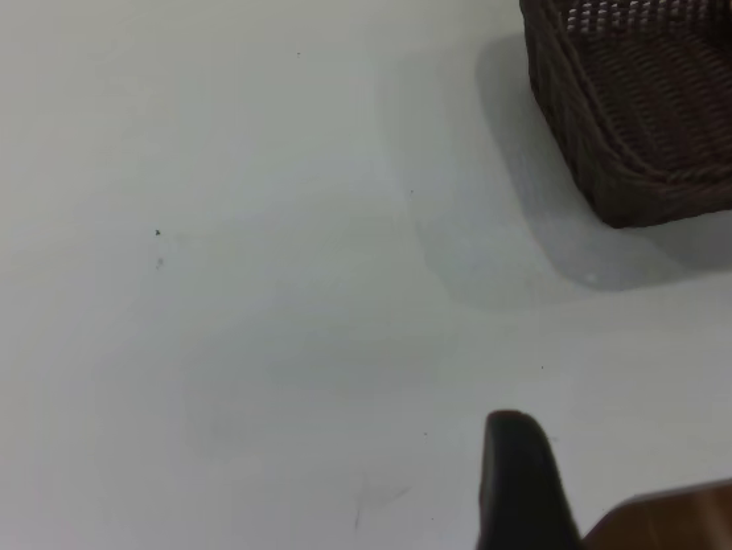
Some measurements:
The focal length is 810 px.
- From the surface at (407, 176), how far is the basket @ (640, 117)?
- 0.150 m
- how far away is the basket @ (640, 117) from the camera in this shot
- 0.515 m
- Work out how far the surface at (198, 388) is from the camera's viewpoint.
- 0.455 m
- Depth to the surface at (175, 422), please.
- 0.446 m
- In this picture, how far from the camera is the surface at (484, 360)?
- 0.457 m
